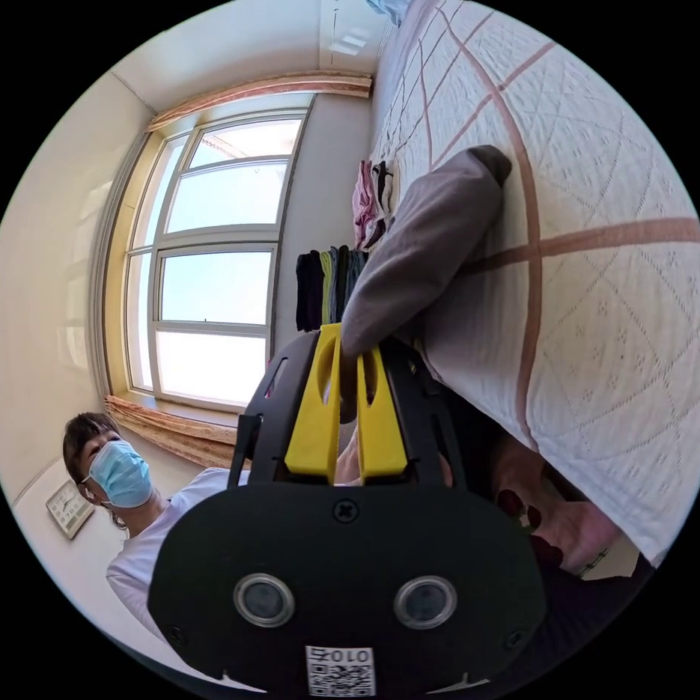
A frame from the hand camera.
Of point 170,272 and point 347,198, which one is farther from the camera?
A: point 347,198
B: point 170,272
Answer: B: point 170,272
Estimate the distance from the camera to point 182,382.
A: 2.174 meters
B: 1.497 meters
Answer: B: 1.497 meters
Tell me the distance between the camera and point 288,246.
A: 1.147 meters
B: 1.785 meters
Answer: A: 1.147 meters
How much farther away does point 314,230 sit than point 397,194?
A: 0.361 meters
B: 1.424 meters
C: 0.717 meters
Answer: C: 0.717 meters
Distance of point 404,178 from the lens?
A: 0.694 meters
B: 1.347 meters
C: 0.358 meters
Answer: C: 0.358 meters
Now find how far point 397,194 is from point 288,246.
A: 0.586 meters
B: 0.910 meters
C: 1.415 meters
D: 0.377 meters
Answer: B: 0.910 meters
